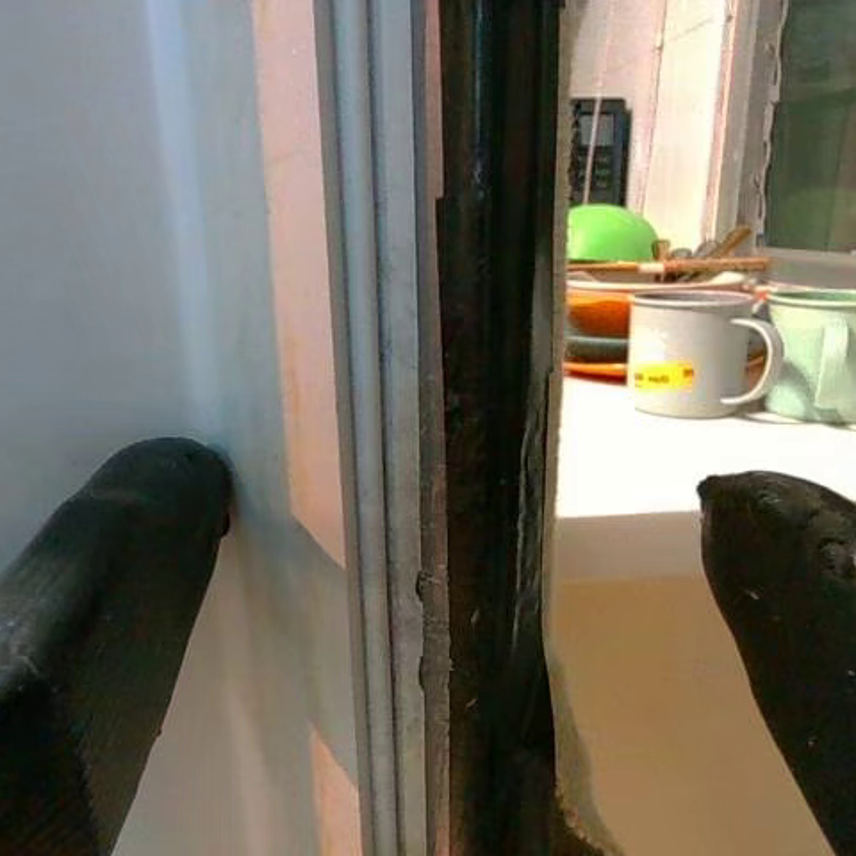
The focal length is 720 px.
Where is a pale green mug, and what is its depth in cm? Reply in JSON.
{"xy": [840, 334], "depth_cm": 46.3}
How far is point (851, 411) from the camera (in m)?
0.476
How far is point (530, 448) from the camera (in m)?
0.080
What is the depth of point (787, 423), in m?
0.487
